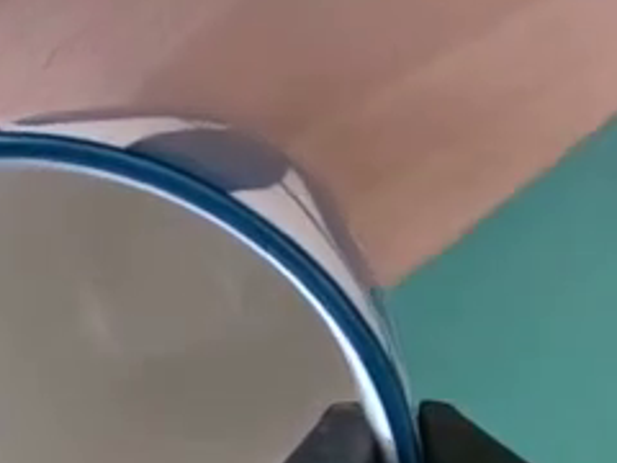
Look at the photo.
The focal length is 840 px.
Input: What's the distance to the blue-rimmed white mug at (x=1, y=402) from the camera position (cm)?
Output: Roughly 13.7 cm.
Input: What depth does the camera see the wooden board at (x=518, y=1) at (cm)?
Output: Roughly 17.1 cm.
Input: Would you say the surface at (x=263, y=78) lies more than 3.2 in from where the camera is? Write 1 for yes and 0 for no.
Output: 1
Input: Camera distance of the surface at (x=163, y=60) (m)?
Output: Roughly 0.179 m.
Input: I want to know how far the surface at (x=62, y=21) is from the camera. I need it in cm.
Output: Roughly 17.9 cm.
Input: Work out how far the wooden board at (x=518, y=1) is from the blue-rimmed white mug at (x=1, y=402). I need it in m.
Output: Roughly 0.124 m.
